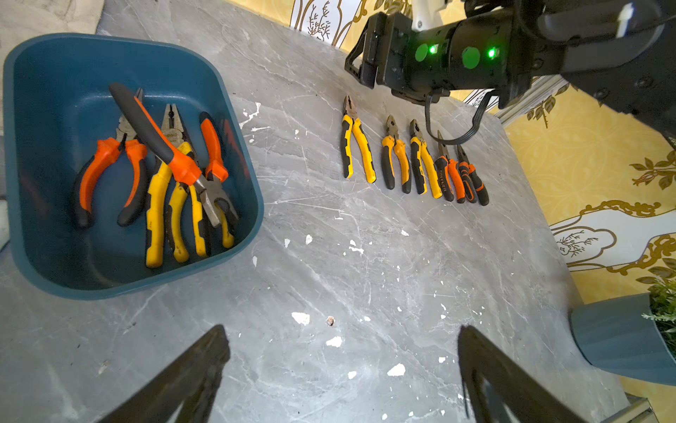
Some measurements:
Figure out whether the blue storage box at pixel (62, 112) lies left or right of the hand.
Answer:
left
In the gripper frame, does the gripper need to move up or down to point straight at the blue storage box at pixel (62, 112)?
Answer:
up
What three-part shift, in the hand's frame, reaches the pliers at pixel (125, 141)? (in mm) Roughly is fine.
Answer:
left by 232, up by 30 and forward by 193
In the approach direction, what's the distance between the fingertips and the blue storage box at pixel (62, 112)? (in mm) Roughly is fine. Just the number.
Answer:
193
